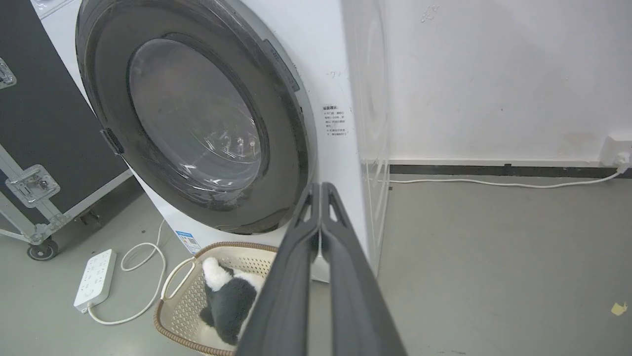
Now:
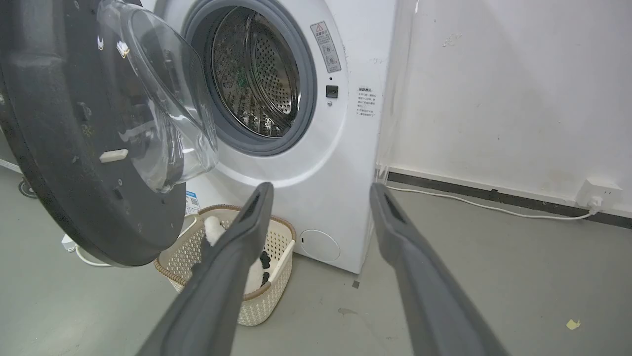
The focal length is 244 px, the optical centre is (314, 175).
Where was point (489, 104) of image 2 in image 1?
[485, 75]
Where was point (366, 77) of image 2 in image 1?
[328, 94]
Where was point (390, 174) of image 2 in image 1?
[392, 167]
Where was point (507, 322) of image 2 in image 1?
[545, 319]
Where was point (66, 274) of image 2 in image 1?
[83, 339]
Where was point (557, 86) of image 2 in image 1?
[557, 40]
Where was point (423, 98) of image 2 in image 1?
[411, 82]
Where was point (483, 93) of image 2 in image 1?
[476, 64]
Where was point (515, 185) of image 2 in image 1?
[529, 155]
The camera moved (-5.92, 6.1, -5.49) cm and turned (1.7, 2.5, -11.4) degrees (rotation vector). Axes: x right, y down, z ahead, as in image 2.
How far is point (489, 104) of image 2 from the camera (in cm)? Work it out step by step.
Match in image 1: (485, 75)
Lens distortion: small
Without the rotation = (485, 75) rotated by (-1.7, -2.5, 11.4) degrees = (483, 119)
Disparity in y = 119 - 104 = 15 px
Pixels from centre = 119 - 175 = -56 px
Depth = (focal length * move down - pixels from centre * move ahead) / disparity = (244 * 6.1 - (-56) * (-5.49)) / 15 = (1488.4 - 307.44) / 15 = 1180.96 / 15 = 78.7 cm
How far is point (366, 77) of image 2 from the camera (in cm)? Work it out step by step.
Match in image 1: (328, 94)
Lens distortion: small
Without the rotation = (328, 94) rotated by (-1.7, -2.5, 11.4) degrees = (332, 105)
Disparity in x = 332 - 366 = -34 px
Pixels from centre = 332 - 314 = 18 px
Depth = (focal length * move right - pixels from centre * move ahead) / disparity = (244 * (-5.92) - 18 * (-5.49)) / (-34) = (-1444.48 - (-98.82)) / (-34) = -1345.66 / (-34) = 39.6 cm
